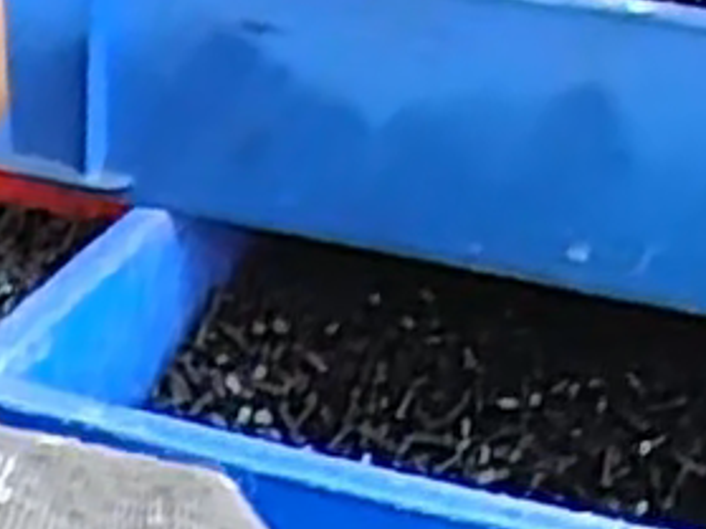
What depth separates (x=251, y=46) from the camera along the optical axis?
18.40 inches

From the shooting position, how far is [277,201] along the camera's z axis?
48.0 centimetres

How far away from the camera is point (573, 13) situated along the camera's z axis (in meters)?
0.433

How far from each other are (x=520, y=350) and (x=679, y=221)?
3.58 inches

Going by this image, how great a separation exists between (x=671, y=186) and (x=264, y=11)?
0.118m

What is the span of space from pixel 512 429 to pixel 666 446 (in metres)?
0.046

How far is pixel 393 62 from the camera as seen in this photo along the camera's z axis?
1.478 ft

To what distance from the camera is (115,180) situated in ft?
1.597

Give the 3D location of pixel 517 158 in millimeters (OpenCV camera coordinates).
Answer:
(44, -28, 456)

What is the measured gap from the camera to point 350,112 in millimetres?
462

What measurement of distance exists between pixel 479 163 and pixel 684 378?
107 mm

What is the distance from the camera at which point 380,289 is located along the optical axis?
54.7 centimetres

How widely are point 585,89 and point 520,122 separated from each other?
0.064 feet

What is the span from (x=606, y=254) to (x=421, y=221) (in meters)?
0.051

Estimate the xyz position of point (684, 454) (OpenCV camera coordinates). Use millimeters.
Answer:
(95, 55, 492)

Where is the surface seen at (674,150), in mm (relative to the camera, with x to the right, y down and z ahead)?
(84, -30, 449)

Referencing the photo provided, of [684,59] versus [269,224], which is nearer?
[684,59]

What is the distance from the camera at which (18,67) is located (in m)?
0.491

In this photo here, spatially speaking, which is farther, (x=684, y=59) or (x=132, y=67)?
(x=132, y=67)

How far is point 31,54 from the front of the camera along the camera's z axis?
0.487 m
